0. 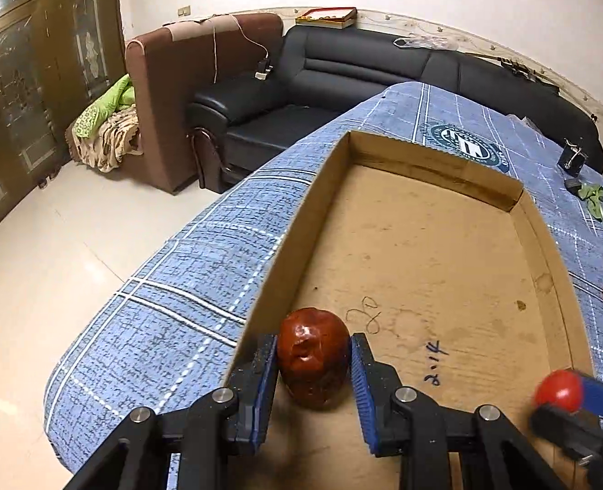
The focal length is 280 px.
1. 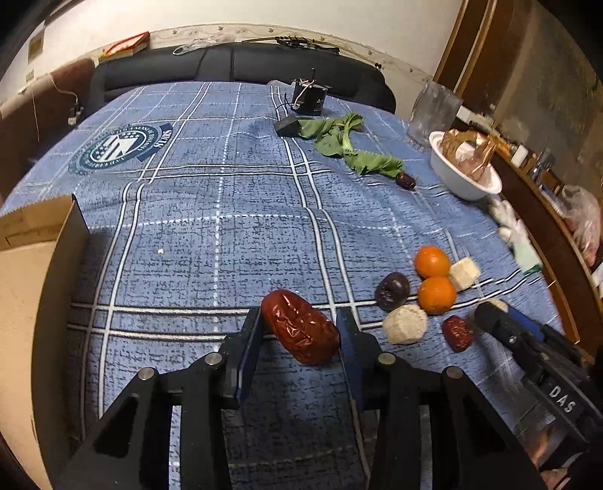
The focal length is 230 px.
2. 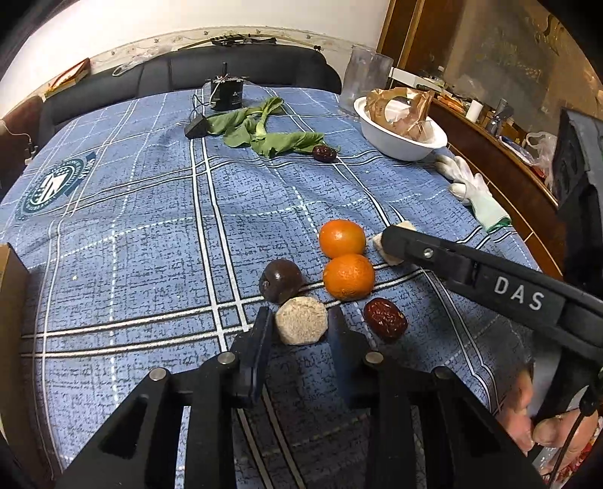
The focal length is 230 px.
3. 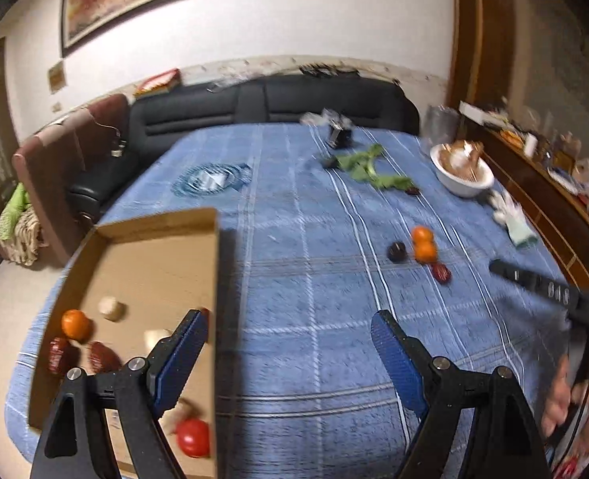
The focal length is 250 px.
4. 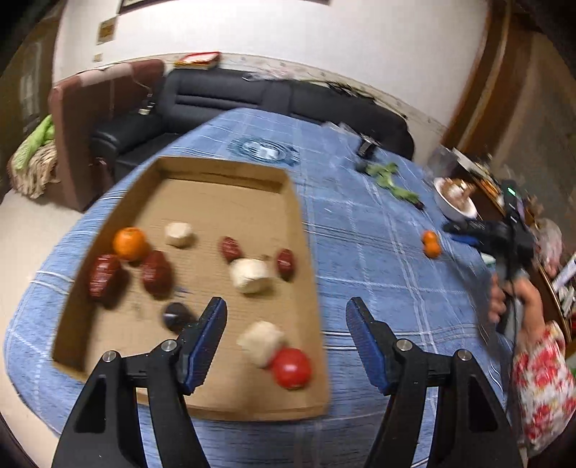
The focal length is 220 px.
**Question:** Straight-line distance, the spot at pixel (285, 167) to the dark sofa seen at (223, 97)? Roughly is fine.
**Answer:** ~116cm

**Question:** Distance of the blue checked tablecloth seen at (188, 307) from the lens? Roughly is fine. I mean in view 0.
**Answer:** ~16cm

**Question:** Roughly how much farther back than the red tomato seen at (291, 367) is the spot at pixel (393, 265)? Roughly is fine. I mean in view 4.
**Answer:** ~15cm

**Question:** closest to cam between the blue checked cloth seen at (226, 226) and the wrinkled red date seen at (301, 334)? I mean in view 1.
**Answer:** the wrinkled red date

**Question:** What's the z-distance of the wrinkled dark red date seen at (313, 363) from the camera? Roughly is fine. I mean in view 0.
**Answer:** ~10cm

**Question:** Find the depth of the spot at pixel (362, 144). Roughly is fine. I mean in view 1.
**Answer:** ~32cm

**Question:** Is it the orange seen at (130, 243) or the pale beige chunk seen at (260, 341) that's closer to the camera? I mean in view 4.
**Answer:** the pale beige chunk

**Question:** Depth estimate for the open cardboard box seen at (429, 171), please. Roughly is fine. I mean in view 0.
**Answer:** ~26cm

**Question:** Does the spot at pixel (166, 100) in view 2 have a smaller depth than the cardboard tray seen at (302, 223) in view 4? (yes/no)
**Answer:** no

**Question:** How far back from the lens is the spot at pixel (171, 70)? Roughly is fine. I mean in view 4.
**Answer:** ~109cm

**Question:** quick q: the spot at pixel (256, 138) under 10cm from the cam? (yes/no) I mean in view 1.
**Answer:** no

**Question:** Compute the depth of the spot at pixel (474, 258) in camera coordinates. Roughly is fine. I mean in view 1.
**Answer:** ~21cm

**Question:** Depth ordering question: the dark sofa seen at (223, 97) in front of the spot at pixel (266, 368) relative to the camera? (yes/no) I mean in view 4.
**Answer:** no

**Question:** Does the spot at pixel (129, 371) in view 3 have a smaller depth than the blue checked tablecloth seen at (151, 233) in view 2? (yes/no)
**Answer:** yes

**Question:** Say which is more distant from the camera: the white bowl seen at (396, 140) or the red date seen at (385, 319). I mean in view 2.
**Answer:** the white bowl

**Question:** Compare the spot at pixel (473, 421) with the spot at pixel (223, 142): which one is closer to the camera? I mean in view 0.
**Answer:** the spot at pixel (473, 421)

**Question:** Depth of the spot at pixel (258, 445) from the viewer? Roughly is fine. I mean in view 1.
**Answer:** ~8cm

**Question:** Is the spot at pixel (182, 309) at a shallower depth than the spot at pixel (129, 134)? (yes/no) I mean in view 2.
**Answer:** yes

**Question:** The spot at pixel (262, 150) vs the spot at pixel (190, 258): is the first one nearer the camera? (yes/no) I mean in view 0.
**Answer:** no

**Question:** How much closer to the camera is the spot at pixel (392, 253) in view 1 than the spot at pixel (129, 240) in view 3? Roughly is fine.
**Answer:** 12cm

